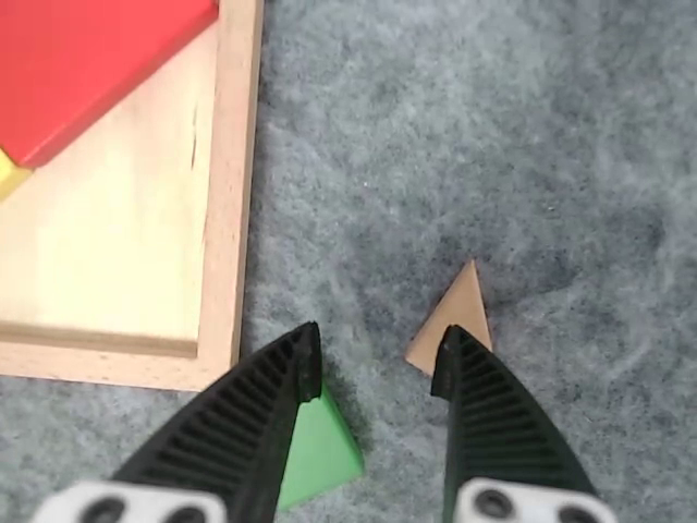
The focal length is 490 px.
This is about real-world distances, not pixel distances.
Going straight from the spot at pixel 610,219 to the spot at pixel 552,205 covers 17 millimetres.
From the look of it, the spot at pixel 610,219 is 145 millimetres from the camera.
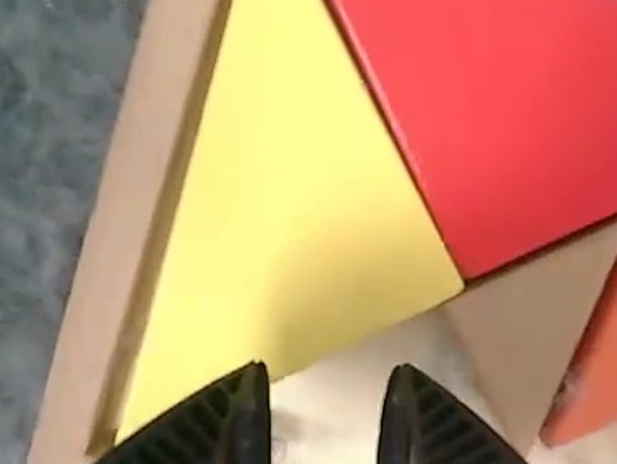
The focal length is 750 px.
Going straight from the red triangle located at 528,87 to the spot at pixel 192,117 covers 53 millimetres.
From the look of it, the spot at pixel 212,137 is 120 millimetres from the camera.
